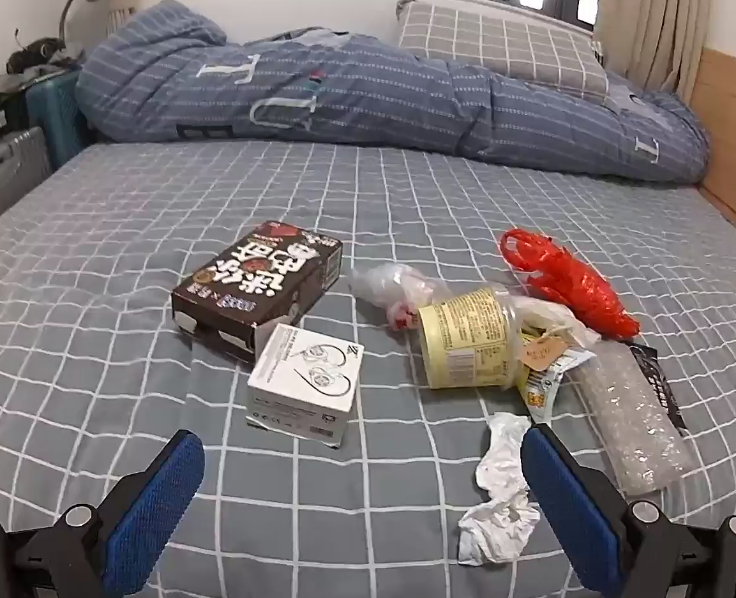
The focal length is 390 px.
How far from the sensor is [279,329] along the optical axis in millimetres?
293

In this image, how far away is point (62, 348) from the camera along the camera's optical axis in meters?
0.293

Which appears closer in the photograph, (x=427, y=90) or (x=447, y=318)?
(x=447, y=318)

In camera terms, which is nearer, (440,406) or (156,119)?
(440,406)

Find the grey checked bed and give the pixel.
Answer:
(46, 355)

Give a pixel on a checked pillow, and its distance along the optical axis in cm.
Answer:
(499,49), 88.8 cm

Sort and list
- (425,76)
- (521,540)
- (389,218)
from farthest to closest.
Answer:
(425,76) → (389,218) → (521,540)

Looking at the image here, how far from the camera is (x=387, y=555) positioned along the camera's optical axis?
0.661ft

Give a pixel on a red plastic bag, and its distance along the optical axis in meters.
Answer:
(569, 279), 0.374 meters

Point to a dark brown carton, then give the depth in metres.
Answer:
(260, 285), 0.318 metres

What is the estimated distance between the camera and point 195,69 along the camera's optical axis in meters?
0.783

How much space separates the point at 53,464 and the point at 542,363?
0.386 m

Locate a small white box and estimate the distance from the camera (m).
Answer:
[307, 384], 0.253 m

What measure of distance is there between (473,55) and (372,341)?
3.021 feet

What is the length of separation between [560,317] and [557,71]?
2.956ft

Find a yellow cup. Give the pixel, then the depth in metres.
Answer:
[461, 343], 0.277 metres

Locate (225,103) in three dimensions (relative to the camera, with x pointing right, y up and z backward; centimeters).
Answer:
(-32.5, 46.1, -79.1)

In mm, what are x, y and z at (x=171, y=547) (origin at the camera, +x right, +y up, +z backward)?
(-125, -156, -190)

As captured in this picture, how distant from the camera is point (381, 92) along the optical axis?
0.766 meters

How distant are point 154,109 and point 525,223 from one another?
889 mm

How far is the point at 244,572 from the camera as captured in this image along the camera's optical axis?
18.9 centimetres

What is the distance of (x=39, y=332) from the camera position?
30.3 cm

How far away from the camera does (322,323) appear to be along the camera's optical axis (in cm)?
36.0
